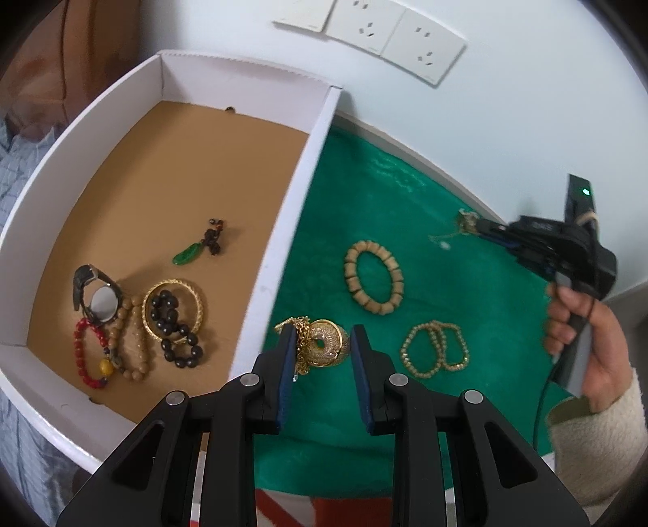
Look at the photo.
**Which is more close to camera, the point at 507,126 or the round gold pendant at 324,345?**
The round gold pendant at 324,345

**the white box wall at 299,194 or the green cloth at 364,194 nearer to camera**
The white box wall

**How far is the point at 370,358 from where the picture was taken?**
0.093 meters

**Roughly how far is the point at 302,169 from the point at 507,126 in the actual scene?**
0.326 meters

